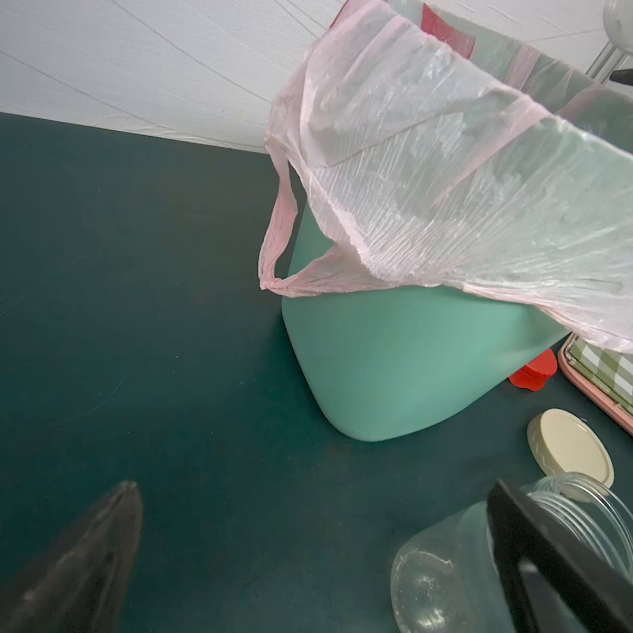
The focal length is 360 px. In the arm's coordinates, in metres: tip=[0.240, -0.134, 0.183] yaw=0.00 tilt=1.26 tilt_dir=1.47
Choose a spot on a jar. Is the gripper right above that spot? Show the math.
Jar: at (443, 581)
Spot straight below the gripper: (225, 601)
Error right in the image ≈ 0.155 m
Error up in the image ≈ 0.015 m
Image right, in the arm's axes = (cos(yaw), sin(yaw)) = (cos(0.00), sin(0.00)) = (1.000, 0.000)
Image up, in the arm's axes = (-sin(yaw), cos(yaw)) = (0.000, 1.000)
Move = error right × image right + error up × image up = 0.155 × (1.000, 0.000) + 0.015 × (0.000, 1.000) = (0.155, 0.015) m
Target = tip + move = (0.240, -0.134) + (0.155, 0.015) = (0.395, -0.119) m
Length of the move = √(0.155² + 0.015²) = 0.156 m
Lined up (within 0.02 m)? 0.156 ≥ 0.02, so no
